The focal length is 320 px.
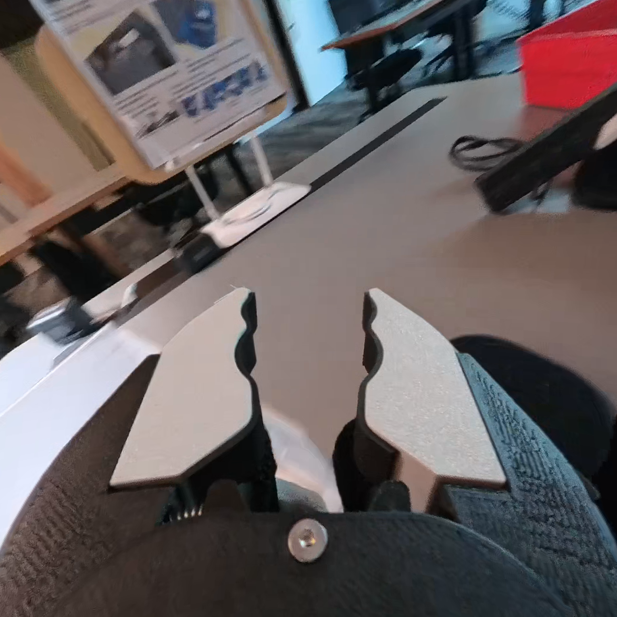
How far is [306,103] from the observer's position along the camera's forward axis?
498.1 cm

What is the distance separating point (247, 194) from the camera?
2232mm

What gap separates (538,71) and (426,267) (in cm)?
45.3

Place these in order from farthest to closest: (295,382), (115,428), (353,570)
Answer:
(295,382) > (115,428) > (353,570)

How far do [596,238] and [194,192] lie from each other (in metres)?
1.890

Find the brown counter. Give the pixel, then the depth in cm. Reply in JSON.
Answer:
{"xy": [447, 285], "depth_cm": 34.8}

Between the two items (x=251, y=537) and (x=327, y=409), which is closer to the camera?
(x=251, y=537)

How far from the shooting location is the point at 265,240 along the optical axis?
0.589m

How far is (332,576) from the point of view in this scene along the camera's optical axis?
44 millimetres

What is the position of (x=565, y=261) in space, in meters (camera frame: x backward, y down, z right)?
(-0.315, -0.045, 0.250)

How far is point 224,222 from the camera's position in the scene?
703mm

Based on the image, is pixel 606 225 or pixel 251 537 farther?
pixel 606 225

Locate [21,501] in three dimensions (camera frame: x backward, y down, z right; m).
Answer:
(-0.299, 0.180, -0.266)

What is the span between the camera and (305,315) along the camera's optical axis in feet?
1.304

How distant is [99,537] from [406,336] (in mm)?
83

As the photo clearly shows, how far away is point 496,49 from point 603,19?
391.6 cm

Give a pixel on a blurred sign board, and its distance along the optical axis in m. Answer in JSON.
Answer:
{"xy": [158, 38], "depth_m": 0.518}

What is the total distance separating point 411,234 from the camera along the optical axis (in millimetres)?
441

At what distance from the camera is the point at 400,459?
65mm

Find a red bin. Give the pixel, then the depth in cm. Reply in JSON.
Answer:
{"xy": [594, 55], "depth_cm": 45.7}
